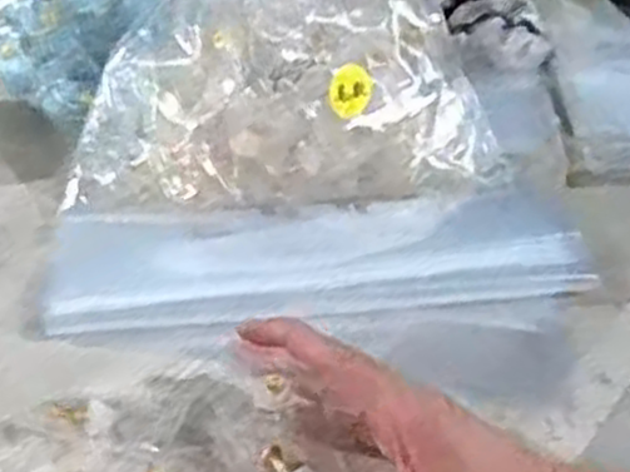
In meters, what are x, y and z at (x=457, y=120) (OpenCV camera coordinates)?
(0.087, -0.070, 0.592)

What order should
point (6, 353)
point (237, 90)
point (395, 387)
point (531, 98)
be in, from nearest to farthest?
point (395, 387) → point (6, 353) → point (237, 90) → point (531, 98)

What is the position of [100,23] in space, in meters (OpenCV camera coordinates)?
(-0.136, -0.135, 0.593)

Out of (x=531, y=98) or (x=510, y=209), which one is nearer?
(x=510, y=209)

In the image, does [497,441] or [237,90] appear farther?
[237,90]

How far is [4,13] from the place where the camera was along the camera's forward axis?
0.599 metres

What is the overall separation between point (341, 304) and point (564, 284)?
0.125 m

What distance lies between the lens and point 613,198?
622mm

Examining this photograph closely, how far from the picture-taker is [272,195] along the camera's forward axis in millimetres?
573

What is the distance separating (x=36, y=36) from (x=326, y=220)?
224 mm

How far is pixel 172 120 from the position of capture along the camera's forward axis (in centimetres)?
54.8

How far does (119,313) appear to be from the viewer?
51.1cm

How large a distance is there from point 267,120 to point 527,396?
0.680 feet

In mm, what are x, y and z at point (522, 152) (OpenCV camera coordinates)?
(139, -56, 650)

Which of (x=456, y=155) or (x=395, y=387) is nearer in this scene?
(x=395, y=387)

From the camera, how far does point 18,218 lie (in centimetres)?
56.9

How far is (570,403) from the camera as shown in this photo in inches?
19.43

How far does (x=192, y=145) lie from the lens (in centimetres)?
54.7

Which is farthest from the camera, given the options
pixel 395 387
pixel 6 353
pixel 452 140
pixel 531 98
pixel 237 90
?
pixel 531 98

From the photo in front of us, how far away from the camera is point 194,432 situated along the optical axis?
0.454m

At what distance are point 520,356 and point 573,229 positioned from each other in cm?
10.1

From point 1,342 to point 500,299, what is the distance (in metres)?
0.275

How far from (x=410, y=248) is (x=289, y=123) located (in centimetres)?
10.3
